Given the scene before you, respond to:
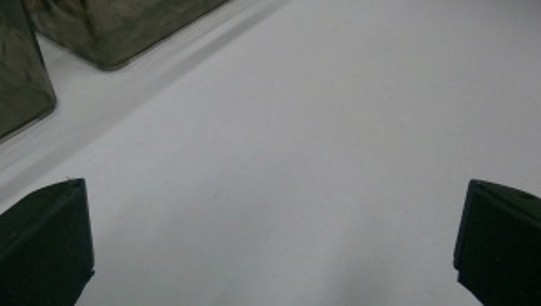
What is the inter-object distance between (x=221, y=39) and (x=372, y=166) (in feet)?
0.416

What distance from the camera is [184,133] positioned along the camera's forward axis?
7.51 inches

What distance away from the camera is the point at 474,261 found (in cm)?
8.8

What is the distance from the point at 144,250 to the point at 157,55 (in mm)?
129

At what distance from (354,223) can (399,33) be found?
0.161 metres

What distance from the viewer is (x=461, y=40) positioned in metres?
0.274

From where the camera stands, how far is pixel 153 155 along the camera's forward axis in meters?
0.180

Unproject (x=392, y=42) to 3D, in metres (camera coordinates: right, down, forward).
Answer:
(0.078, -0.071, 0.266)

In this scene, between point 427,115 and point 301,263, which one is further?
point 427,115

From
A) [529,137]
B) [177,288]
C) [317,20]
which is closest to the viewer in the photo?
[177,288]

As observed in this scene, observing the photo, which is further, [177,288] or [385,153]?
[385,153]

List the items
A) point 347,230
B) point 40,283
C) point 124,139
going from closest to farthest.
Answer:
point 40,283 < point 347,230 < point 124,139

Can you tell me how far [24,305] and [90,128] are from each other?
0.138 metres

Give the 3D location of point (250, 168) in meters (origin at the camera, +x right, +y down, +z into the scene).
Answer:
(-0.009, 0.007, 0.180)

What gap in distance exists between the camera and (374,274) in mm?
150

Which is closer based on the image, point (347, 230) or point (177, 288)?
point (177, 288)

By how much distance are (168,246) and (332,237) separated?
0.065 meters

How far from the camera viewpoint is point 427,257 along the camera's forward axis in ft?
0.518

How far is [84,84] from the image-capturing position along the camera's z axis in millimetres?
208

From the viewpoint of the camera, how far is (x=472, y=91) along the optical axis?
0.236 metres

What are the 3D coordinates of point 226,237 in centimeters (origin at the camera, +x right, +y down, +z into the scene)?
(-1.7, 3.4, 15.4)

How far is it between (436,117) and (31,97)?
203 millimetres

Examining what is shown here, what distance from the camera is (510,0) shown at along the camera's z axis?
1.056 feet
